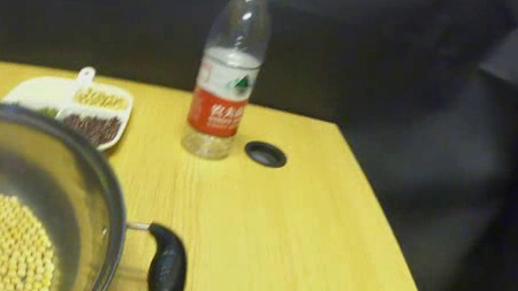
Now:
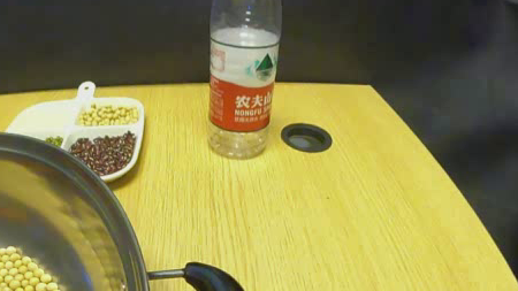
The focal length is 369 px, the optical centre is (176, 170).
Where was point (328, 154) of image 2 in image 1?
[281, 172]
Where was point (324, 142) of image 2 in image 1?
[280, 161]
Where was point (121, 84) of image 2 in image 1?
[117, 76]
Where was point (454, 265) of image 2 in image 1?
[367, 276]
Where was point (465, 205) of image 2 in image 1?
[391, 233]
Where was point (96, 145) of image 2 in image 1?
[85, 122]
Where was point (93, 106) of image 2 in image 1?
[90, 89]
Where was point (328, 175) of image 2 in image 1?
[277, 188]
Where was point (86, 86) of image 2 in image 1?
[87, 72]
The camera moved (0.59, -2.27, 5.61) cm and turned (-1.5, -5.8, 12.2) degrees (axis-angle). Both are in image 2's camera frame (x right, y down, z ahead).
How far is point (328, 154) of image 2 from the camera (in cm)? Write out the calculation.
Match in image 1: (281, 172)
Lens distortion: too large to triangulate
Estimated depth ~ 34.7 cm
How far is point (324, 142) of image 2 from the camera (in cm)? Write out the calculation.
Match in image 1: (280, 161)
Lens distortion: too large to triangulate
Estimated depth ~ 36.5 cm
